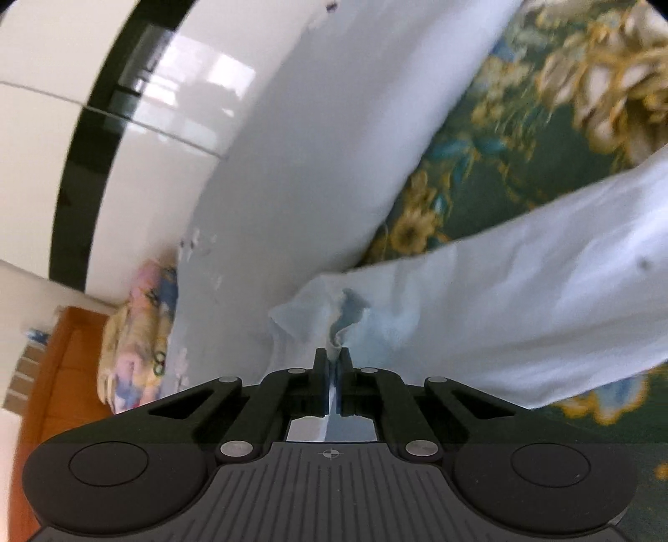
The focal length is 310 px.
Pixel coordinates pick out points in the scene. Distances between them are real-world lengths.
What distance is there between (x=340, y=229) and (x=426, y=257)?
0.084m

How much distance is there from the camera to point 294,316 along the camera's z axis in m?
0.253

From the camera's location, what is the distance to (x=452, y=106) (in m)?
0.212

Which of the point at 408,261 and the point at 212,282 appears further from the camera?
the point at 212,282

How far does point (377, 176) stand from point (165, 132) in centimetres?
140.4

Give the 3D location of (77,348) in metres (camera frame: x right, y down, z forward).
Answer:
(-1.178, 0.296, 1.083)

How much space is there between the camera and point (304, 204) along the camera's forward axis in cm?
29.1

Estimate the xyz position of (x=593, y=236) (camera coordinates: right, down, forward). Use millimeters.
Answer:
(116, -22, 100)

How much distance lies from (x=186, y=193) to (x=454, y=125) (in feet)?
4.809

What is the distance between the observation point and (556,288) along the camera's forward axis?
0.117 m

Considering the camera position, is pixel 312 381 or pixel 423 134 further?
pixel 423 134

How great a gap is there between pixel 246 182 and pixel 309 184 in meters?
0.316

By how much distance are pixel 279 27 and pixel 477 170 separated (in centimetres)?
143.1

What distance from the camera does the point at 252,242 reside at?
0.405m

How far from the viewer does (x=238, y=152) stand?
31.16 inches

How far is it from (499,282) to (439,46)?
19.9cm

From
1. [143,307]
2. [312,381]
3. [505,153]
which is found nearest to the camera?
[312,381]

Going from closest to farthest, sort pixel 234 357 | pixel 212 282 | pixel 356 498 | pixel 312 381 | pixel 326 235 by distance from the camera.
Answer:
1. pixel 356 498
2. pixel 312 381
3. pixel 326 235
4. pixel 234 357
5. pixel 212 282

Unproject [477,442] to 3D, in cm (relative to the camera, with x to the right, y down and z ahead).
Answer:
(3.1, 3.3, 5.5)

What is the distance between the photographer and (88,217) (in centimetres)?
135.3

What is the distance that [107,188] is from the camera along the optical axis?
4.028 feet

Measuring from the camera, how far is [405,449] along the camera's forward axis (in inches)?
2.19

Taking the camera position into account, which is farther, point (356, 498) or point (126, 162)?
point (126, 162)
